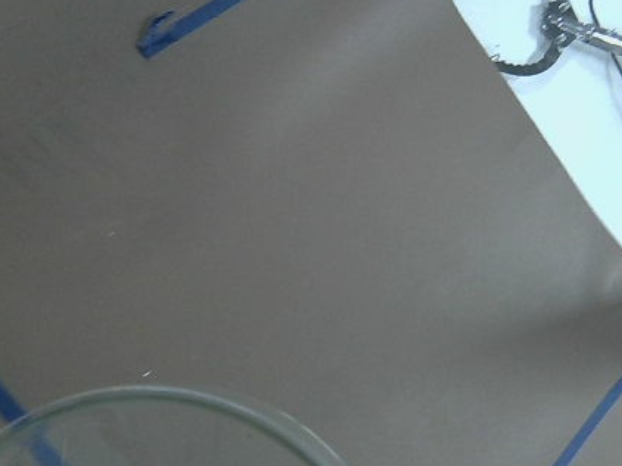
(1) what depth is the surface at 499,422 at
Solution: Approximately 461 mm
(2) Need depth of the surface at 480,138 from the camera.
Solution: Approximately 502 mm
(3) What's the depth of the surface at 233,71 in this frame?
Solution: Approximately 435 mm
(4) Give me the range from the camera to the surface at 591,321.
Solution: Approximately 512 mm
